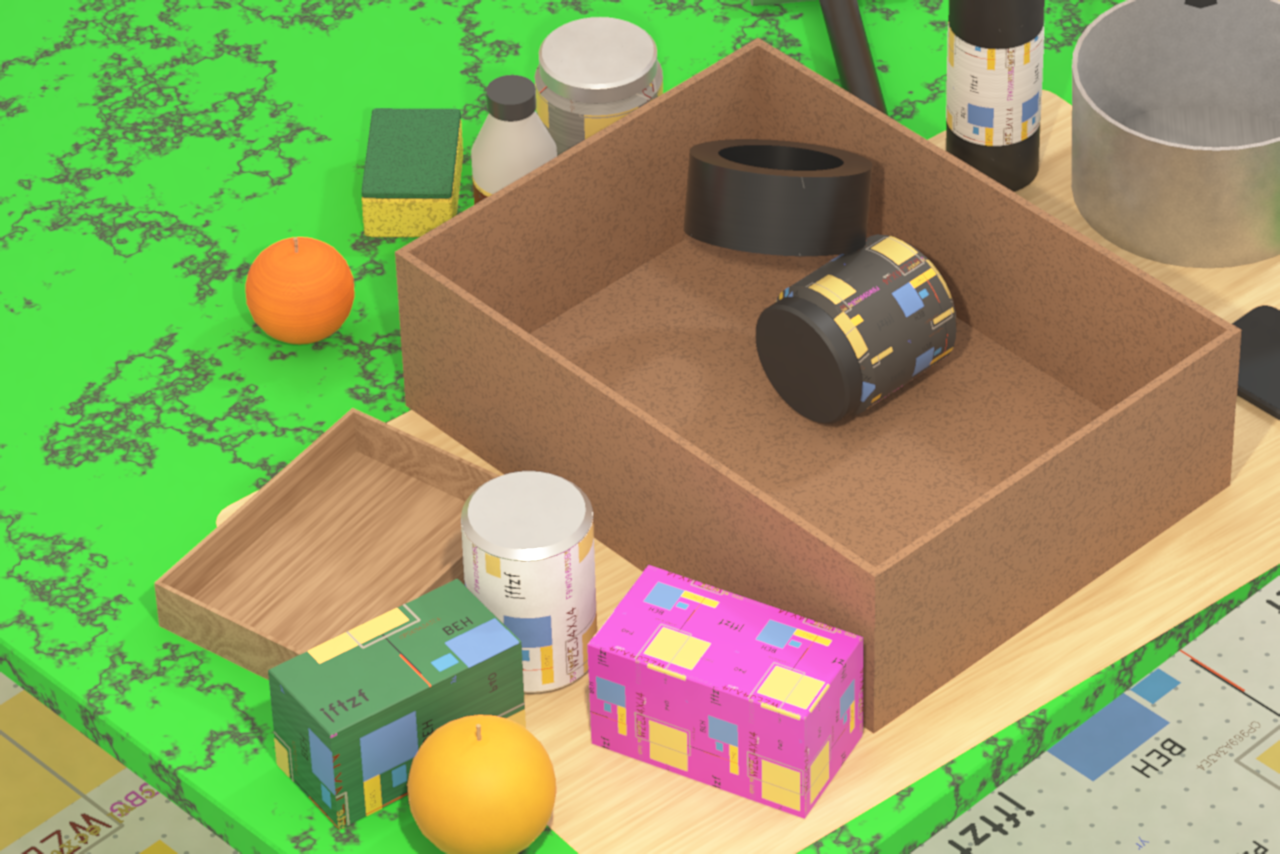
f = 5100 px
1 m — is the sponge at 411,171 closer than that to the camera? (Y/N)
=> N
What is the distance between the camera and the tray at 324,546 (m)? Roughly is fine. Tell me briefly.
=> It's roughly 3.0 m from the lens.
what depth is point 327,416 at
I need it in m. Roughly is fine. Tell me briefly.
=> It's roughly 3.1 m from the lens.
What's the camera depth reading for the jar at 856,330 (m)? Roughly is fine. Tell me briefly.
=> 3.0 m from the camera.
Tell me how far into the scene point 857,328 sits, measured from the camera. I need it in m. Roughly is fine. Tell me briefly.
=> Around 3.0 m.
What's the distance from my viewpoint to the box at 390,697 (m)? Roughly is fine. Tell me briefly.
=> About 2.8 m.
If you stretched a string from the box at 390,697 straight to the tray at 324,546, how long would it be (m)? Roughly is fine. Tell me briefly.
=> Somewhere around 0.2 m.
Estimate how far from the lens point 535,40 is. I need it in m. Roughly is fine. Tell me briefly.
=> Its depth is about 3.4 m.
